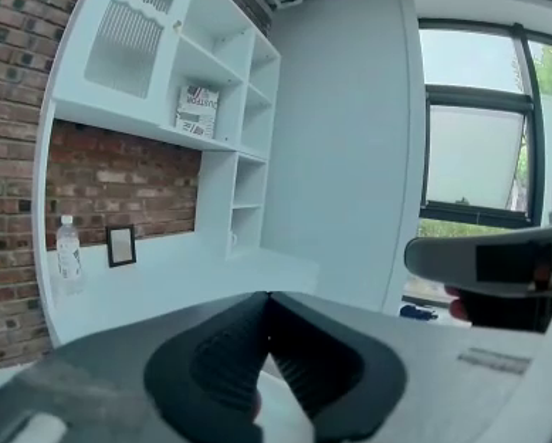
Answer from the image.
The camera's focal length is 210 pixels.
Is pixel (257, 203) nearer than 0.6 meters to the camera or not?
no
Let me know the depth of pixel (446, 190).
roughly 1.250 meters
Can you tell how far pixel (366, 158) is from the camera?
roughly 1.162 meters
